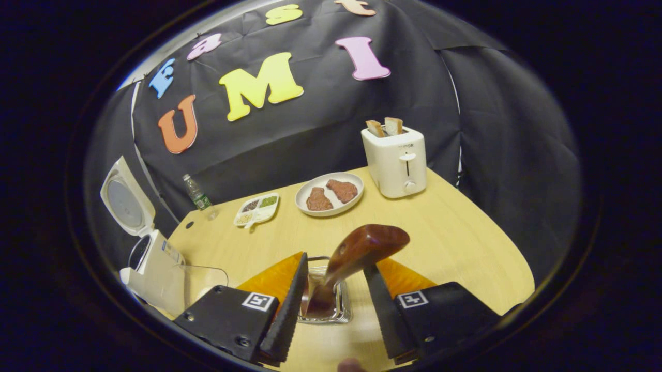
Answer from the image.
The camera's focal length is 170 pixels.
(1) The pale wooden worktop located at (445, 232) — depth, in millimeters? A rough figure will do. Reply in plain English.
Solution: The camera's distance to the pale wooden worktop located at (445, 232) comes out to 251 mm.
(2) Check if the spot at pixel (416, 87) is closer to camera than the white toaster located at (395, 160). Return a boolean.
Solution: False
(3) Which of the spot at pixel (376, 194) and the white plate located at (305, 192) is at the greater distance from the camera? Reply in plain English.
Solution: Of the spot at pixel (376, 194) and the white plate located at (305, 192), the camera is farther from the white plate located at (305, 192).
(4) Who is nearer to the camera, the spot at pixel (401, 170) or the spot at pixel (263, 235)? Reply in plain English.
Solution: Between the spot at pixel (401, 170) and the spot at pixel (263, 235), the one that comes first in depth is the spot at pixel (401, 170).
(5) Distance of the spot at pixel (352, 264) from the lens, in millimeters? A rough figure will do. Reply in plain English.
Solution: The depth of the spot at pixel (352, 264) is 95 mm.
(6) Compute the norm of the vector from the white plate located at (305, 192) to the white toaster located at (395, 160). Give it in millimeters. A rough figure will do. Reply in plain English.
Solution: The white plate located at (305, 192) and the white toaster located at (395, 160) are 297 mm apart.
